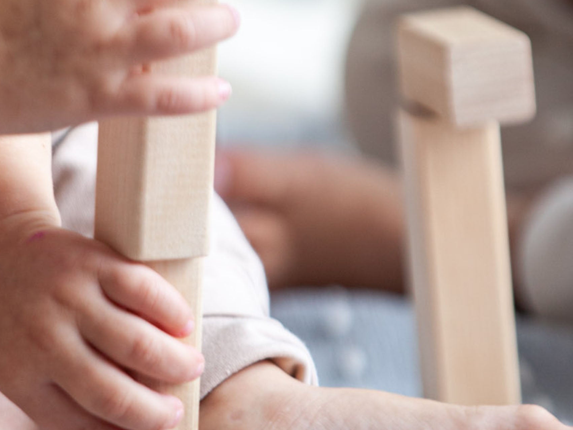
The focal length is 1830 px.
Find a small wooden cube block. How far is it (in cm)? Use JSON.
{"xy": [466, 67], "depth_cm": 67.7}
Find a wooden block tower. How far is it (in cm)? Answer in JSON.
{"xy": [171, 246], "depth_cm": 51.9}
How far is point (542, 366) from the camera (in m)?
0.797
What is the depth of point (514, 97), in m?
0.684
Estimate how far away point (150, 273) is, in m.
0.517
